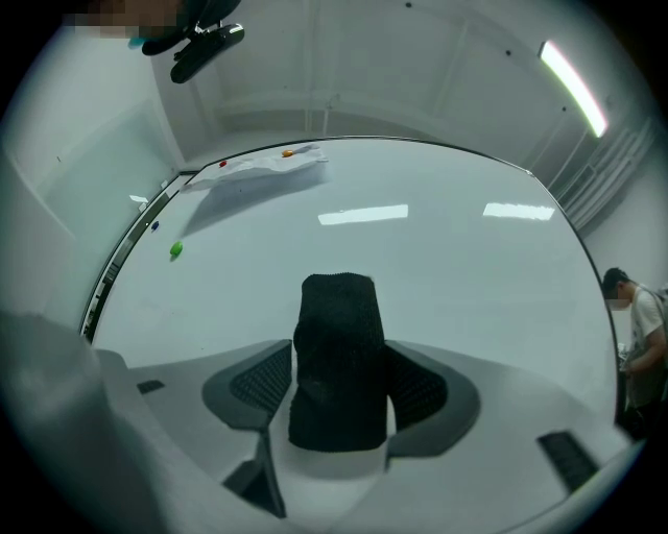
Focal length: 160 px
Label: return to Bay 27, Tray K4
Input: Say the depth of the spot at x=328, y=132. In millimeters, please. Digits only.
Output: 1459
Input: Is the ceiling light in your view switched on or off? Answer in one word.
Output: On
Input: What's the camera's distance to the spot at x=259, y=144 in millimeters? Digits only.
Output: 1468
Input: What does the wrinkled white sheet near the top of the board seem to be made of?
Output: It seems to be made of paper.
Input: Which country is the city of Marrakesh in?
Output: Morocco
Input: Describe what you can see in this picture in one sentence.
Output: A gripper with a dark block between its jaws faces a large glossy white board with a wrinkled sheet and small colourful objects on it, while a person in a dark cap stands off to the right.
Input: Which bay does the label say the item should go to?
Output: Bay 27
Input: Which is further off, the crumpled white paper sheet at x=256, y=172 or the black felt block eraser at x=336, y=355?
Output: crumpled white paper sheet
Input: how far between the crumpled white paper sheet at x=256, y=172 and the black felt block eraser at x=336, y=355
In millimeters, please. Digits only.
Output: 320
